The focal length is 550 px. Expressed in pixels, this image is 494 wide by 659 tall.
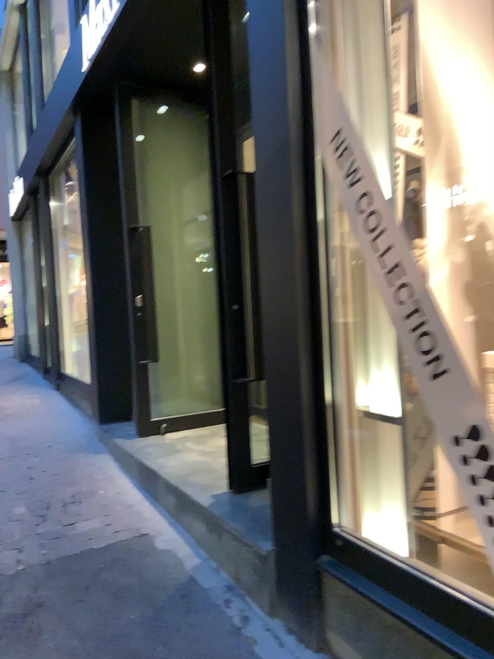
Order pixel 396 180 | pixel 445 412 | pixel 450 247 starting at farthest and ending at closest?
1. pixel 396 180
2. pixel 450 247
3. pixel 445 412

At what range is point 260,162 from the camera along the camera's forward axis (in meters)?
1.96

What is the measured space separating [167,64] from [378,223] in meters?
2.76

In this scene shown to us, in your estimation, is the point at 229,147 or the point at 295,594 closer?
the point at 295,594

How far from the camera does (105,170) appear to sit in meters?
4.55

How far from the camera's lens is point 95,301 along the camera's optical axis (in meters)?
4.64

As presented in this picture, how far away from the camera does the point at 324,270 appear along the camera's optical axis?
1.82 meters

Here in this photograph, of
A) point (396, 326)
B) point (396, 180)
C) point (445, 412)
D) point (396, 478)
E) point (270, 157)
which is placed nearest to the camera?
point (445, 412)

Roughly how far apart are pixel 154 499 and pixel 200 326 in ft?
5.24

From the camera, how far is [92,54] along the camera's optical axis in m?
3.59

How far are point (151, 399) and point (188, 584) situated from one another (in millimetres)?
2188

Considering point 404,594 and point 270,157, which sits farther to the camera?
point 270,157

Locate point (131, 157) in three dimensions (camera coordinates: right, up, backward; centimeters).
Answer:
(-84, 121, -403)

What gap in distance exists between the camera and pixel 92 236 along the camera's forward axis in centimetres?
468

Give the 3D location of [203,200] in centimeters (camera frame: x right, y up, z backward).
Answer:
(-35, 99, -447)

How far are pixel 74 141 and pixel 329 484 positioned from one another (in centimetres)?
419

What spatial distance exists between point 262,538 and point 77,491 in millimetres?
1637

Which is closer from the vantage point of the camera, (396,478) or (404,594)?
(404,594)

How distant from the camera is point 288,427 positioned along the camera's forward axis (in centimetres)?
188

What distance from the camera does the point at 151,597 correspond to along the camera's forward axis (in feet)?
7.12

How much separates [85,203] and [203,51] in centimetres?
209

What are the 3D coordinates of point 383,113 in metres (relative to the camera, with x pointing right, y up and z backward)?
(0.76, 1.16, -3.04)

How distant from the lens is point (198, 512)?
2586mm
